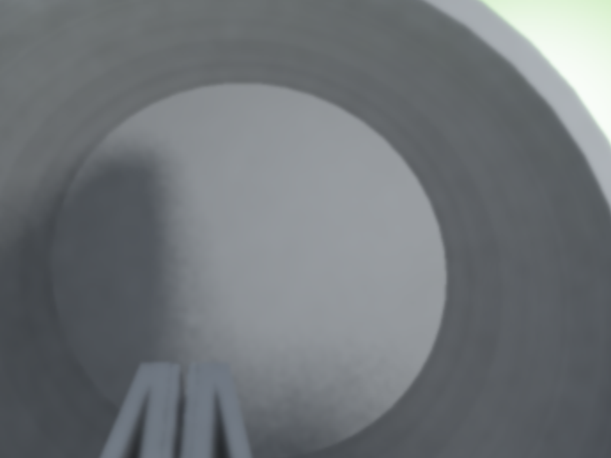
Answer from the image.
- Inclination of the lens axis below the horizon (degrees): 75°
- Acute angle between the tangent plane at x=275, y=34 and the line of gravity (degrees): 32°
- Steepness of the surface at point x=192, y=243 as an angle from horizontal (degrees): 0°
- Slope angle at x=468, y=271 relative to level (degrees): 54°
